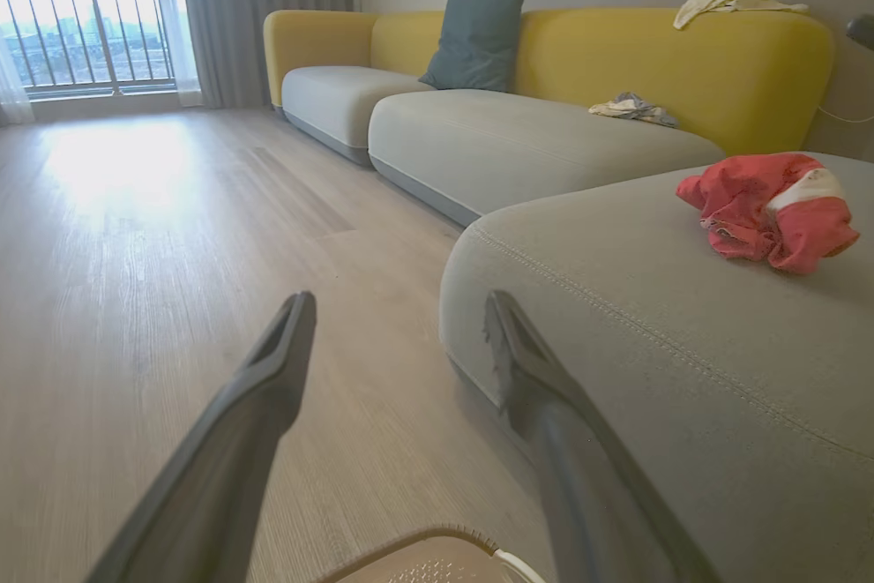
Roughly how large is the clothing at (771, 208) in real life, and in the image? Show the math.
True span ≈ 14.4 cm
Edges: (737, 157), (813, 271)
Span in pixels = √((813 − 737)² + (271 − 157)²) = 137 px
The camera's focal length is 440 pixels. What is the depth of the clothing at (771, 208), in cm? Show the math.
Depth = focal length × true span ÷ span in pixels = 440 × 14.4 ÷ 137 = 46.2 cm
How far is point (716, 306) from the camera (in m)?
0.41
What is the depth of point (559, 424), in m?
0.07
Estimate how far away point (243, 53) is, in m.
3.27
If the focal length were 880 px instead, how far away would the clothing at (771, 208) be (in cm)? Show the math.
Depth = focal length × true span ÷ span in pixels = 880 × 14.4 ÷ 137 = 92.5 cm
